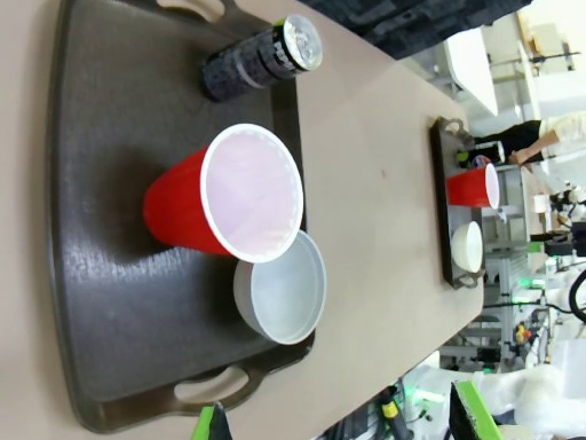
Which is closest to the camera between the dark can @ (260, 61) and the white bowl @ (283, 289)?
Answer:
The dark can
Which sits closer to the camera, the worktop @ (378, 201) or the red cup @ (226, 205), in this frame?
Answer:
The red cup
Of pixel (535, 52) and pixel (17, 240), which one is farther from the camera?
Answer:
Pixel (535, 52)
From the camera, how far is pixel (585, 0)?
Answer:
3157 mm
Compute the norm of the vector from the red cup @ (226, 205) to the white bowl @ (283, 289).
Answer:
134 mm
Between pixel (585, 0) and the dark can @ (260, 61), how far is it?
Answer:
4697 mm
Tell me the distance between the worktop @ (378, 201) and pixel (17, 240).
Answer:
544 mm
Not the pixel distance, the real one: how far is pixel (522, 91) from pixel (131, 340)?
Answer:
4295 mm
